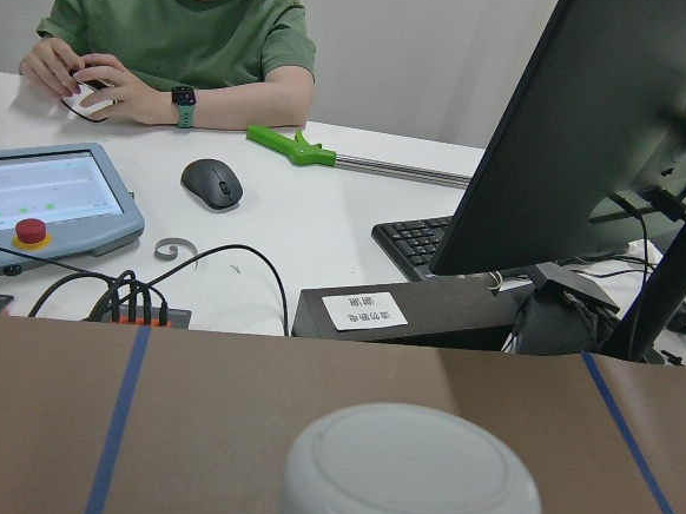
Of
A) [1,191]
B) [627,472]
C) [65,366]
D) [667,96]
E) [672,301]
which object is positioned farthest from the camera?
[1,191]

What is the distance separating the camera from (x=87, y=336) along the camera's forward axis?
0.417 m

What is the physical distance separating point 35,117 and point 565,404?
0.854m

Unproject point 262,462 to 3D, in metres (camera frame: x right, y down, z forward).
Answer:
(-0.054, 0.137, 0.367)

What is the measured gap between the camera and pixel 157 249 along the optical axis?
26.38 inches

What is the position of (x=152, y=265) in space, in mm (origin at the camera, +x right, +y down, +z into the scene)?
(-227, 10, 650)

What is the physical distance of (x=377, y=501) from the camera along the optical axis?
0.184 metres

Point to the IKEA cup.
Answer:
[406,472]

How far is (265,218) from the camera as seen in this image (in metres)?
0.777

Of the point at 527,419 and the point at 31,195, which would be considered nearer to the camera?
the point at 527,419

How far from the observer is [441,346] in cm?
57.6

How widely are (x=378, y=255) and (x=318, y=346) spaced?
0.323 meters

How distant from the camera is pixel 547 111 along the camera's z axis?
42.4 cm

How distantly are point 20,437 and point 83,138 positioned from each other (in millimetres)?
610

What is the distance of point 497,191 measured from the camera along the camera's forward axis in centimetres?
46.9

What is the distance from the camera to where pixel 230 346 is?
441 millimetres

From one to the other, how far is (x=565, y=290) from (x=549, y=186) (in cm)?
24.3

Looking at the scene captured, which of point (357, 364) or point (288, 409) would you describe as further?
point (357, 364)
